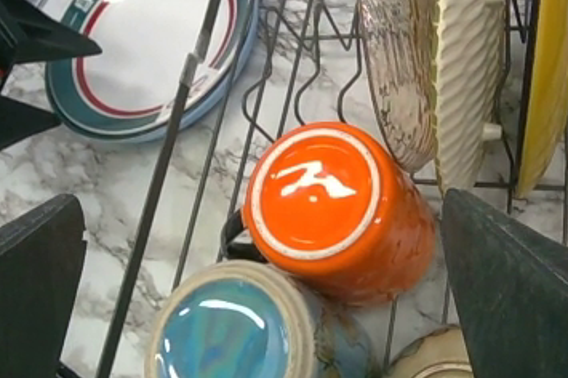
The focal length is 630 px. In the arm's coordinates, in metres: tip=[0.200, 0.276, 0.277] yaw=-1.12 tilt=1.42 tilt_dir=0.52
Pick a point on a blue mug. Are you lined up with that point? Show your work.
Blue mug: pixel (261, 373)
Spot straight below the gripper: (439, 347)
Error right in the image ≈ -0.063 m
Error up in the image ≈ -0.015 m
Image right, in the arm's axes = (cos(yaw), sin(yaw)) = (cos(-1.12), sin(-1.12)) = (0.436, -0.900)
Image up, in the arm's axes = (-sin(yaw), cos(yaw)) = (0.900, 0.436)
Move = error right × image right + error up × image up = -0.063 × (0.436, -0.900) + (-0.015) × (0.900, 0.436) = (-0.041, 0.050) m
Goal = tip + move = (0.200, 0.276) + (-0.041, 0.050) = (0.159, 0.326) m
Length of the move = √((-0.041)² + 0.050²) = 0.065 m
Lined up (within 0.02 m)? 0.065 ≥ 0.02, so no
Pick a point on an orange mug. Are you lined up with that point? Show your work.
Orange mug: pixel (333, 210)
Spot straight below the gripper: (439, 347)
Error right in the image ≈ -0.037 m
Error up in the image ≈ 0.063 m
Image right, in the arm's axes = (cos(yaw), sin(yaw)) = (cos(-1.12), sin(-1.12)) = (0.436, -0.900)
Image up, in the arm's axes = (-sin(yaw), cos(yaw)) = (0.900, 0.436)
Move = error right × image right + error up × image up = -0.037 × (0.436, -0.900) + 0.063 × (0.900, 0.436) = (0.041, 0.061) m
Goal = tip + move = (0.200, 0.276) + (0.041, 0.061) = (0.241, 0.337) m
Length of the move = √(0.041² + 0.061²) = 0.073 m
Lined up (within 0.02 m)? 0.073 ≥ 0.02, so no
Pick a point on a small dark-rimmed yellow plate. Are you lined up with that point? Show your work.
Small dark-rimmed yellow plate: pixel (554, 34)
Spot straight below the gripper: (439, 347)
Error right in the image ≈ 0.079 m
Error up in the image ≈ 0.111 m
Image right, in the arm's axes = (cos(yaw), sin(yaw)) = (cos(-1.12), sin(-1.12)) = (0.436, -0.900)
Image up, in the arm's axes = (-sin(yaw), cos(yaw)) = (0.900, 0.436)
Move = error right × image right + error up × image up = 0.079 × (0.436, -0.900) + 0.111 × (0.900, 0.436) = (0.134, -0.023) m
Goal = tip + move = (0.200, 0.276) + (0.134, -0.023) = (0.334, 0.253) m
Length of the move = √(0.134² + (-0.023)²) = 0.136 m
Lined up (within 0.02 m)? 0.136 ≥ 0.02, so no
